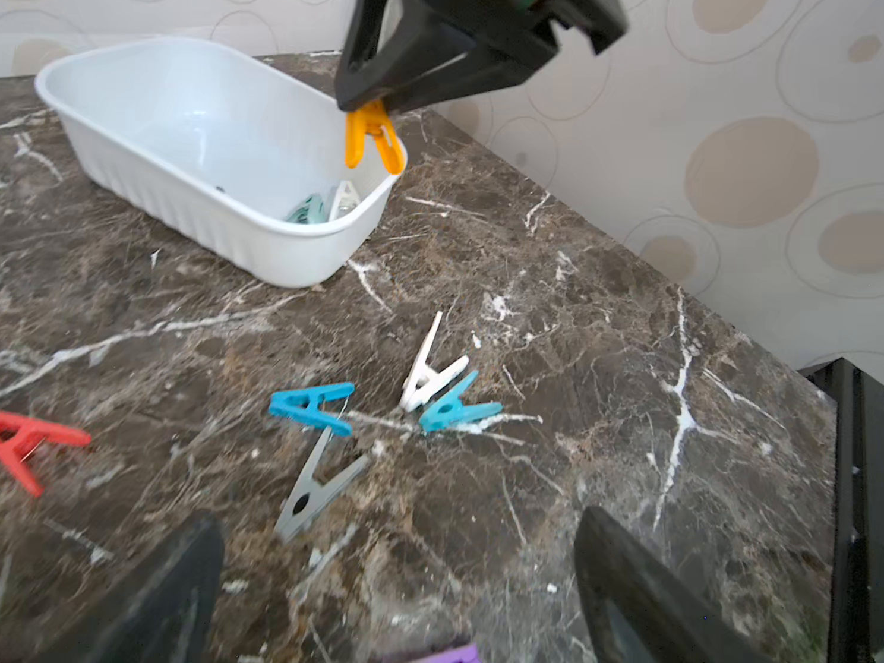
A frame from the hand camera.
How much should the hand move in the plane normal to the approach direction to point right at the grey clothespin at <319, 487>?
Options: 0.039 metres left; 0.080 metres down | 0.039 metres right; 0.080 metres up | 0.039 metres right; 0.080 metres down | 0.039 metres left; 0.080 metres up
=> 0.039 metres left; 0.080 metres down
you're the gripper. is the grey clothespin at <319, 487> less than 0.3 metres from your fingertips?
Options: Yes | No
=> Yes
